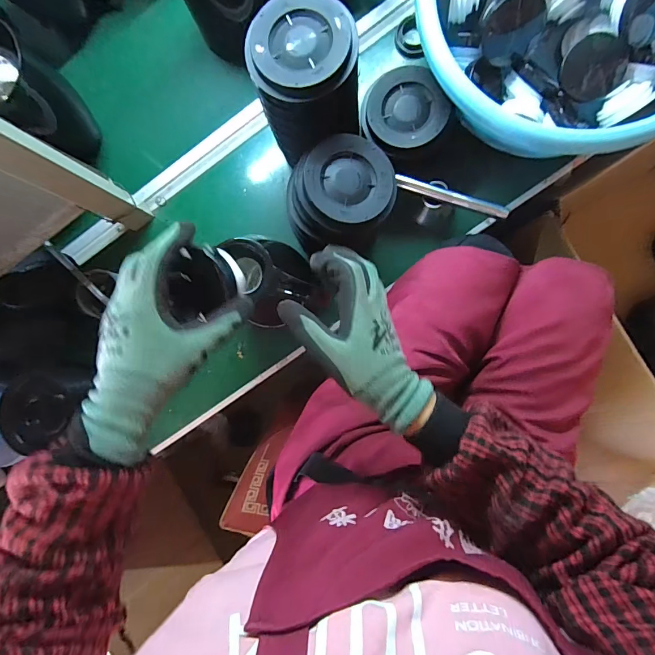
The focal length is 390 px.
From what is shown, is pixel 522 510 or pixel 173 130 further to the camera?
pixel 173 130

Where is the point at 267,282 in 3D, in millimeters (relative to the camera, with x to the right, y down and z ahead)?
(-68, -50, 448)

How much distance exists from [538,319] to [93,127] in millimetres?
705

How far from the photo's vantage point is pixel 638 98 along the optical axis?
0.493 metres

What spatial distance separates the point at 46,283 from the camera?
637 millimetres

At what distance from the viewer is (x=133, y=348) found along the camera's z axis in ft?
1.009

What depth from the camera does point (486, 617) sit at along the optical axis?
0.206 meters

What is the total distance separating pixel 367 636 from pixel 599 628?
161mm

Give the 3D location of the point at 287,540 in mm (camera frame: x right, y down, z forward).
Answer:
(-33, 178, 325)

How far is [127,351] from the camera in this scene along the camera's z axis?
307 mm

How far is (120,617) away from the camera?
340 millimetres

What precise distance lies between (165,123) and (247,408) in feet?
2.811

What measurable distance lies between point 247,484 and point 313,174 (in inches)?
20.23

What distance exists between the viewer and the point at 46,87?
55.2 cm

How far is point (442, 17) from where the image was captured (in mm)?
495

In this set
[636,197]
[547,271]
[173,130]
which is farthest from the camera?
[636,197]

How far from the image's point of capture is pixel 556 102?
1.674ft

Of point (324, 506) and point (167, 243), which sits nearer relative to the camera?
point (167, 243)

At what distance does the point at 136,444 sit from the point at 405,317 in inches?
13.71

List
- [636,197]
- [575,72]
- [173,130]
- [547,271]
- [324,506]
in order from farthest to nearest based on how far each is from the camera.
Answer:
[636,197]
[173,130]
[575,72]
[547,271]
[324,506]

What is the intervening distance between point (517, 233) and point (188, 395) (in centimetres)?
59.8

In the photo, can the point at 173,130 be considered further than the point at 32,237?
Yes

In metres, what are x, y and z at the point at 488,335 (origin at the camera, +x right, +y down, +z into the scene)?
(0.216, 0.011, 0.529)
